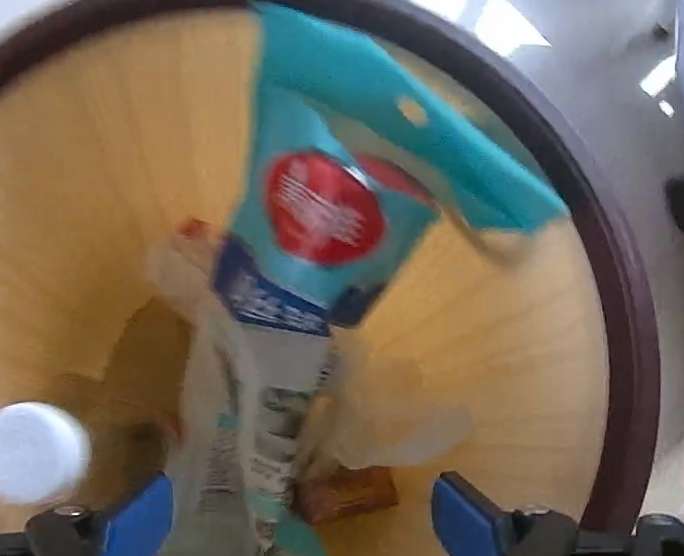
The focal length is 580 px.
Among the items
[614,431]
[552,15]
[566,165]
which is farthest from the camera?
[552,15]

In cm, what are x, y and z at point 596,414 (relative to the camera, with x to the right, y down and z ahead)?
(8.9, 4.5, 18.4)

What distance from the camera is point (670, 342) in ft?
2.467

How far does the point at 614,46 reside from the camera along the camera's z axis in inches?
36.88

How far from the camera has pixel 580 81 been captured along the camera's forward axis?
87.9 cm

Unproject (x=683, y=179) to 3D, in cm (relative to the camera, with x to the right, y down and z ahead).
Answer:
(56.9, -18.0, 83.8)

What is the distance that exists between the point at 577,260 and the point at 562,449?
2.71 inches

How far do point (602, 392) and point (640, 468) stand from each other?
0.104ft

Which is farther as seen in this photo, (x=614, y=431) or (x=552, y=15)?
(x=552, y=15)

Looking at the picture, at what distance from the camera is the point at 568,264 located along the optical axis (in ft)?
0.673

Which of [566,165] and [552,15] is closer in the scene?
[566,165]

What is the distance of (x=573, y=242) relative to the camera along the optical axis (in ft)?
0.665

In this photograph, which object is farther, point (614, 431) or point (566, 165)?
point (566, 165)

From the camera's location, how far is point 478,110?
8.18 inches

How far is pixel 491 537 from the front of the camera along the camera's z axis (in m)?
0.098

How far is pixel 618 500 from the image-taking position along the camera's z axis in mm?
158

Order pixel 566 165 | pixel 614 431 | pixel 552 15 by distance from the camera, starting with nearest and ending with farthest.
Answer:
1. pixel 614 431
2. pixel 566 165
3. pixel 552 15

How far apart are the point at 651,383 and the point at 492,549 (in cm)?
10.6

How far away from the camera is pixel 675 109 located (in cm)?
91.9

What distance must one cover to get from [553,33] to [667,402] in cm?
63.5

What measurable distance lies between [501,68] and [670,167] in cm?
84.0

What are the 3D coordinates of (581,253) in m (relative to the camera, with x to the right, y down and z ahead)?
(0.088, -0.011, 0.201)
